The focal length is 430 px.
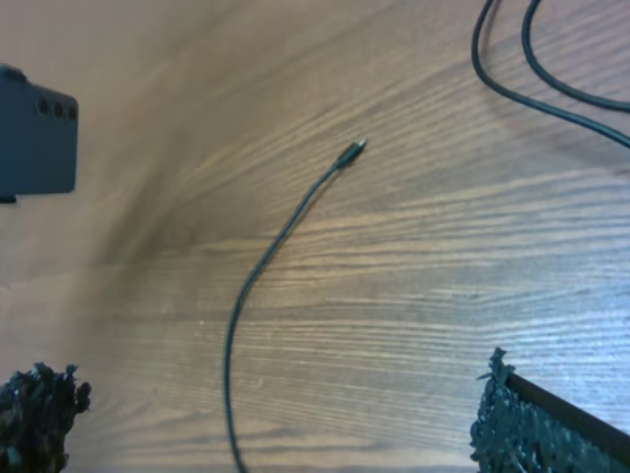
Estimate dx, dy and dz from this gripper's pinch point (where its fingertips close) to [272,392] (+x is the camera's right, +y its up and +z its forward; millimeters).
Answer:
(-25, -87, 235)

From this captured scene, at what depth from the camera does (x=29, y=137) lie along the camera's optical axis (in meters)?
0.263

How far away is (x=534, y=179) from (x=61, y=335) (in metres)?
0.598

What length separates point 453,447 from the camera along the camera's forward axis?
24.7 cm

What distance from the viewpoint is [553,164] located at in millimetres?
272

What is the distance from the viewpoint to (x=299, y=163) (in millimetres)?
405

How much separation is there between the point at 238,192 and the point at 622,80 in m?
0.322

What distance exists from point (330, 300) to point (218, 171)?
23.1 cm

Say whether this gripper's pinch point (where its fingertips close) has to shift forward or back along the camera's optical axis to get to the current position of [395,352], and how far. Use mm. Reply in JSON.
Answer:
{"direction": "forward", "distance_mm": 191}

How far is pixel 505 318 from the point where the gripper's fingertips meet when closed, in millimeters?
200

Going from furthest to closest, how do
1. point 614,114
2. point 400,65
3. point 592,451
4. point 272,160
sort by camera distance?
point 272,160, point 400,65, point 614,114, point 592,451

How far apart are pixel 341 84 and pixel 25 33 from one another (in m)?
0.623

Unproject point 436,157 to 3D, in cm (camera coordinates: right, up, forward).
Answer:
(8.9, 5.9, 32.1)

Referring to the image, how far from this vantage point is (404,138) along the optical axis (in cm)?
34.5

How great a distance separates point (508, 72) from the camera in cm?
31.2

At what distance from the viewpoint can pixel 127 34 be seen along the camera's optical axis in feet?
2.208

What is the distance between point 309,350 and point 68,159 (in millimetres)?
232

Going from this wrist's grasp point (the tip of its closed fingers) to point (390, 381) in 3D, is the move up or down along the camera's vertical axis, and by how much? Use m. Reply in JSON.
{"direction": "down", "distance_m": 0.060}

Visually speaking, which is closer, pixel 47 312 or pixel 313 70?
pixel 313 70

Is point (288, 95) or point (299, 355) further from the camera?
point (288, 95)

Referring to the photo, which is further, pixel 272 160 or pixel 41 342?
pixel 41 342

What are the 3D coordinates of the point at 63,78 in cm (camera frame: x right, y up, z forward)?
(-48.5, 30.6, 77.7)

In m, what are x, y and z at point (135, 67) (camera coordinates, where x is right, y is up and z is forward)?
(-0.323, 0.304, 0.738)

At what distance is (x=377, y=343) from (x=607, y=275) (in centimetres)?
13.7

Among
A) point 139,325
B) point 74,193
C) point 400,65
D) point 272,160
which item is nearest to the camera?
point 400,65

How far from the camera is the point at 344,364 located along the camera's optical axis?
0.304 m

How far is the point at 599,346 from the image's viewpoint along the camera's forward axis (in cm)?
22.7
